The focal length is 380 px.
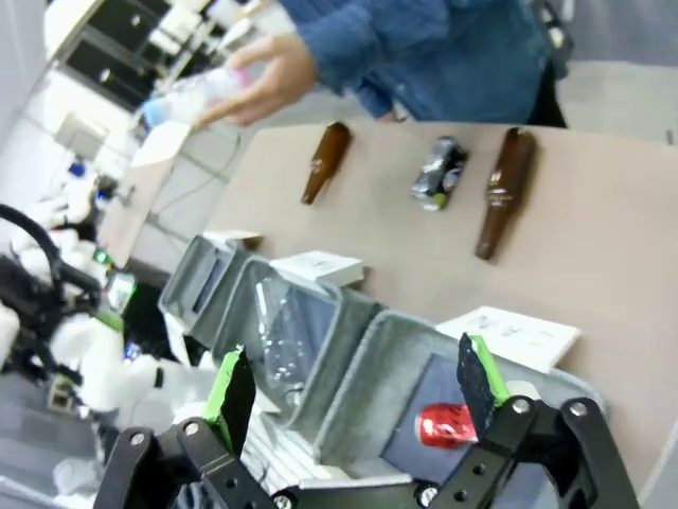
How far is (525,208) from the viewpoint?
1.602 ft

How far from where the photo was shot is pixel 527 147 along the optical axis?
0.481 metres

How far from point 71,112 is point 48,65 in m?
0.897

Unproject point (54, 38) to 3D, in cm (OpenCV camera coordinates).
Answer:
(-393.0, -307.7, 362.6)

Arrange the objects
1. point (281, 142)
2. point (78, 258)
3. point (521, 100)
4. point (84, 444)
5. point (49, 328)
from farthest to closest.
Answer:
1. point (84, 444)
2. point (78, 258)
3. point (281, 142)
4. point (521, 100)
5. point (49, 328)

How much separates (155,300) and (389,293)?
1.829 meters

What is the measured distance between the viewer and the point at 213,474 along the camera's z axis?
78 mm

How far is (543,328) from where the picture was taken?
1.224 feet

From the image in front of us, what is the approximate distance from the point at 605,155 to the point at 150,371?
1019 millimetres

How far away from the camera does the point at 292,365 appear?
2.184 feet

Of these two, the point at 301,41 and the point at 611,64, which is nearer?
the point at 301,41

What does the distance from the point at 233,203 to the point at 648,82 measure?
5.864 ft

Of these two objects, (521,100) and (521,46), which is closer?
(521,46)

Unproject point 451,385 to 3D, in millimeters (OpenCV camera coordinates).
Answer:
(144, 158, 462)

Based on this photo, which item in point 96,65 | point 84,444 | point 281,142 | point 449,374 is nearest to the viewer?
point 449,374

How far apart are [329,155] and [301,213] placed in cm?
14.0

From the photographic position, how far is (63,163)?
439.6 centimetres

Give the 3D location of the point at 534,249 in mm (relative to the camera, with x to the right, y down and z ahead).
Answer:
(254, -15, 460)

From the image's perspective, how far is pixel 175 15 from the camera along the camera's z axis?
4.020m

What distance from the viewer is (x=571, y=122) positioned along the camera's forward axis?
1.402 m

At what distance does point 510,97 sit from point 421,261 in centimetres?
33.4

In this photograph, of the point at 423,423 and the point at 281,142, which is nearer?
the point at 423,423

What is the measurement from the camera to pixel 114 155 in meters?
4.909
